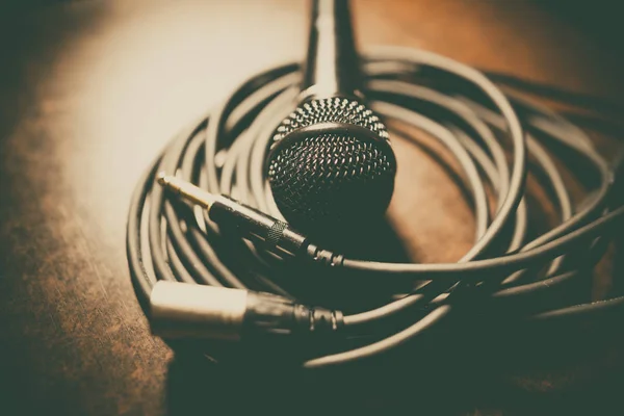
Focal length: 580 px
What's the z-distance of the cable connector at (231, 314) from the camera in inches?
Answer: 8.0
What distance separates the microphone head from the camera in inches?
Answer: 8.5
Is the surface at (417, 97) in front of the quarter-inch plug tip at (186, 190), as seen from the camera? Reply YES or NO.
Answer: NO
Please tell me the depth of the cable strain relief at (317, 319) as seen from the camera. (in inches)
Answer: 8.3
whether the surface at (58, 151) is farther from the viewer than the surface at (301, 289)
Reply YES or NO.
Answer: YES
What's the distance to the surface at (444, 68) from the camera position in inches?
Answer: 11.7
